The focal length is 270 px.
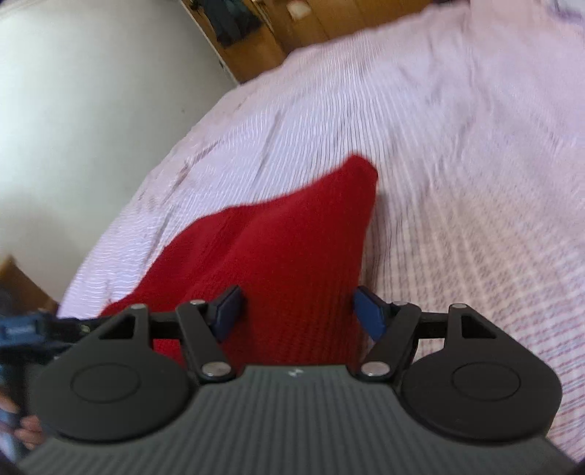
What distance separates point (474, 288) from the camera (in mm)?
158

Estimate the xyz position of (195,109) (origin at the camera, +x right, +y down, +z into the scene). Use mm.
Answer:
(-980, -1168, 2418)

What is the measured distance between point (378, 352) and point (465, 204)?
208mm

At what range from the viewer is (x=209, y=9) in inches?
83.96

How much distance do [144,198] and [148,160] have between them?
1379 mm

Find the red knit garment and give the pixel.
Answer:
(285, 251)

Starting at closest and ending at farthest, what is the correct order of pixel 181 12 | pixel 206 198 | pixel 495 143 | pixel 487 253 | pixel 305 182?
pixel 487 253, pixel 495 143, pixel 305 182, pixel 206 198, pixel 181 12

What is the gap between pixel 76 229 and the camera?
4.476 ft

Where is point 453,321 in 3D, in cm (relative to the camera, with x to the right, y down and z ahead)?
(5.2, 3.1, 7.5)

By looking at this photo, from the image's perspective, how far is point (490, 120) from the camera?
0.271 m

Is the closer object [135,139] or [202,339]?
[202,339]

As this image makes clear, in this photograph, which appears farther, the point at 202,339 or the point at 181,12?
the point at 181,12

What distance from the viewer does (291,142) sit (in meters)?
0.513

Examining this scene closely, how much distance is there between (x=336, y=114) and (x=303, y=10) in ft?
7.903

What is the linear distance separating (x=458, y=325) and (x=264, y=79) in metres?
1.453

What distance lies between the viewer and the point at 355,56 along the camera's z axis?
78.8cm

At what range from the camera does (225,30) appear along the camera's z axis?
2.281 m

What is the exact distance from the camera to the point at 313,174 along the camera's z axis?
38.7 cm
